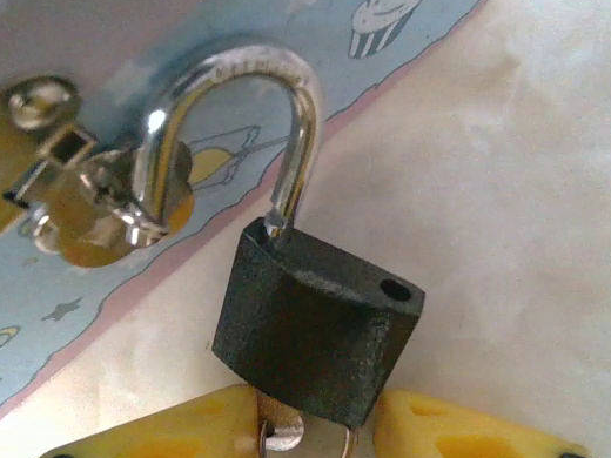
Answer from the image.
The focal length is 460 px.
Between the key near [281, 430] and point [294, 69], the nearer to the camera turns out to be point [294, 69].
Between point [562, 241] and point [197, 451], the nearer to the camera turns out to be point [197, 451].
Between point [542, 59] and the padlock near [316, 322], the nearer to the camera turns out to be the padlock near [316, 322].
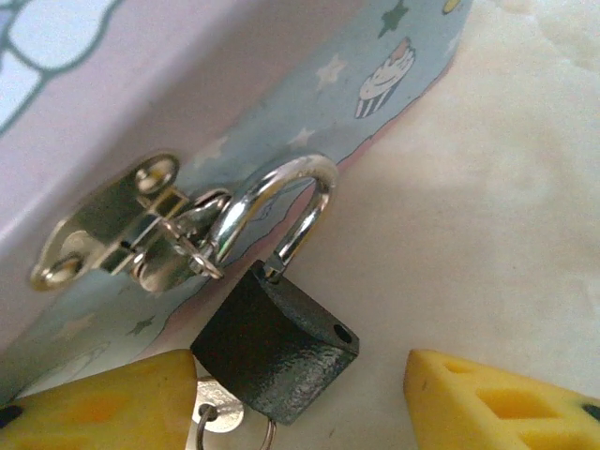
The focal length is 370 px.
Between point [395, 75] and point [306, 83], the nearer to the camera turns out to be point [306, 83].
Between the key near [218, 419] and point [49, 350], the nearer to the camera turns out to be point [49, 350].
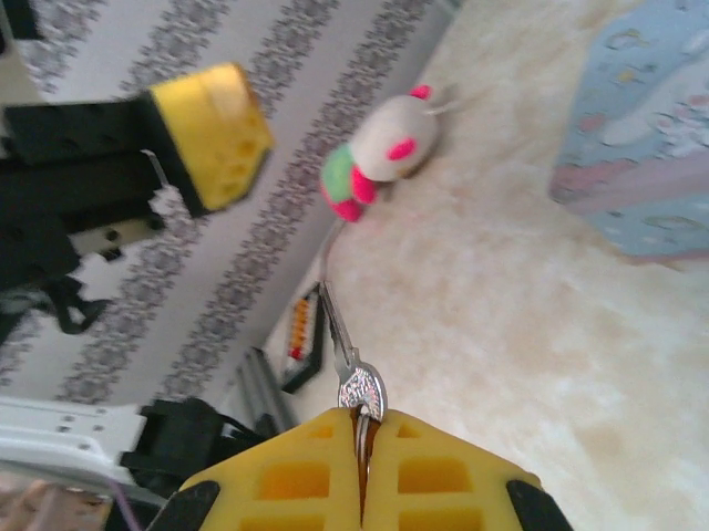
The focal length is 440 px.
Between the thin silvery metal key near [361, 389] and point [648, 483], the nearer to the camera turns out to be the thin silvery metal key near [361, 389].
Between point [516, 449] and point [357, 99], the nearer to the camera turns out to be point [516, 449].
